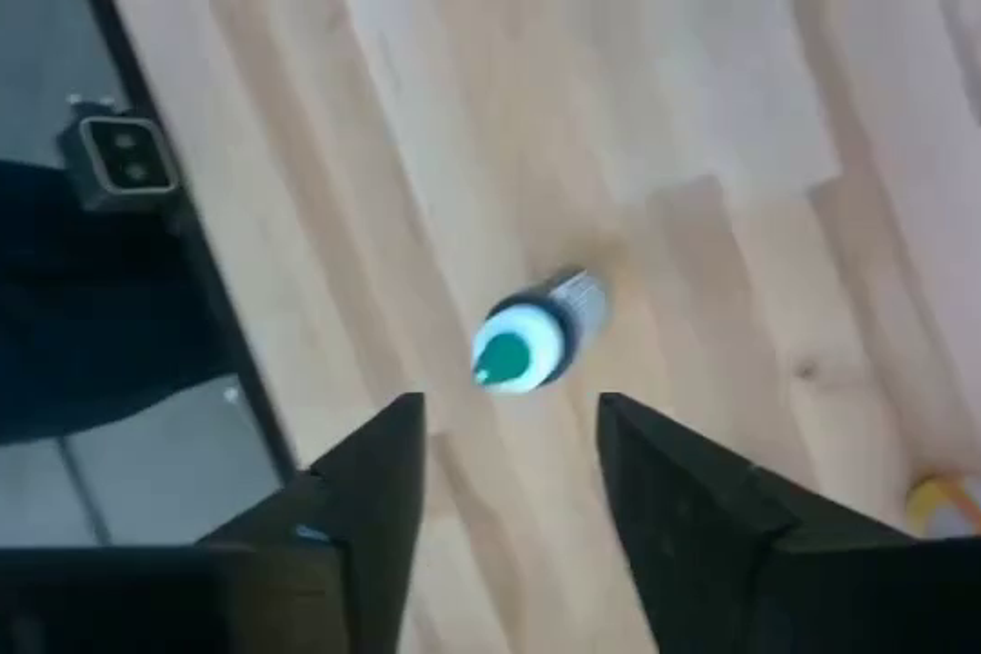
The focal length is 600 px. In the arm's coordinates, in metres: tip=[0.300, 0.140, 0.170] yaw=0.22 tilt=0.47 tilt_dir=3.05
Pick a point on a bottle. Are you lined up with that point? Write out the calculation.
Bottle: pixel (545, 324)
Spot straight below the gripper: (666, 289)
Gap right in the picture ~ -0.026 m
Gap up in the picture ~ 0.000 m
Picture right, in the arm's axes = (cos(yaw), sin(yaw)) = (cos(0.22), sin(0.22)) = (0.976, 0.218)
Picture up, in the arm's axes = (-sin(yaw), cos(yaw)) = (-0.218, 0.976)
Move = gap right * picture right + gap up * picture up = -0.026 * (0.976, 0.218) + 0.000 * (-0.218, 0.976) = (-0.025, -0.006) m
Goal = tip + move = (0.300, 0.140) + (-0.025, -0.006) = (0.275, 0.134) m
Length of the move = sqrt((-0.025)**2 + (-0.006)**2) = 0.026 m
Lined up (within 0.02 m)? 0.026 >= 0.02, so no
